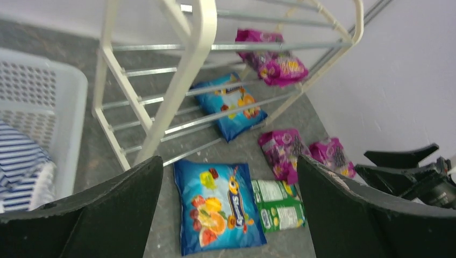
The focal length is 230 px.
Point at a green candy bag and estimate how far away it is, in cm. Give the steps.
Pixel: (277, 200)
Opposite edges: (274, 180), (284, 229)
Size in pixels = sqrt((284 - 274)^2 + (229 - 180)^2) = 50 px
Physical size ≈ 12.2 cm
Depth = focal length * physical size / size in pixels = 230 * 12.2 / 50 = 56.1 cm
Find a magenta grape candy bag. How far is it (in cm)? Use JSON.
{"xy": [327, 150], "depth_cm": 76.6}
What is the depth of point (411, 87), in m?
0.75
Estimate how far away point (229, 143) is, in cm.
65.3
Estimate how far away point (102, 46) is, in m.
0.35
